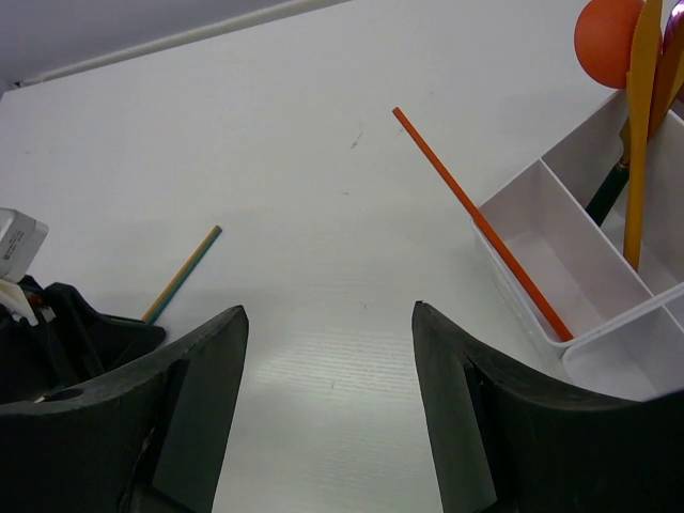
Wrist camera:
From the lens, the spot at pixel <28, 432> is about 47 millimeters away.
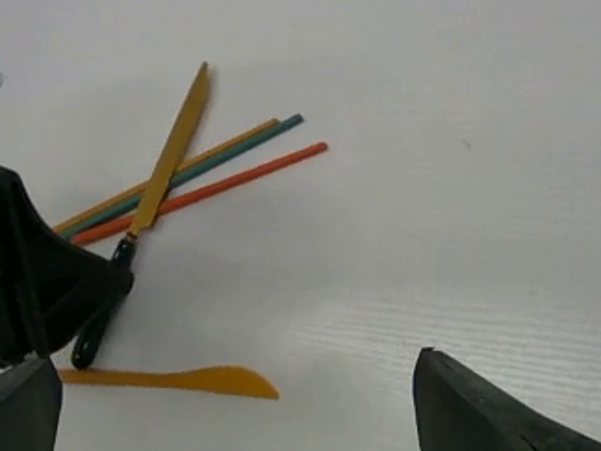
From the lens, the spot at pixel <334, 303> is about 344 millimeters away.
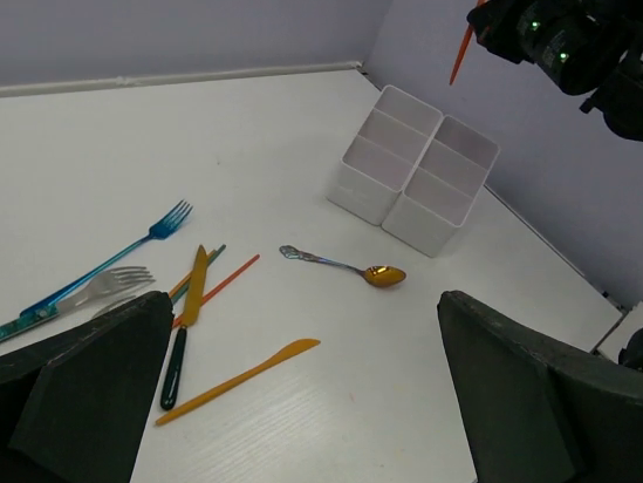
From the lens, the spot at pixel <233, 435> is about 410 millimeters away.
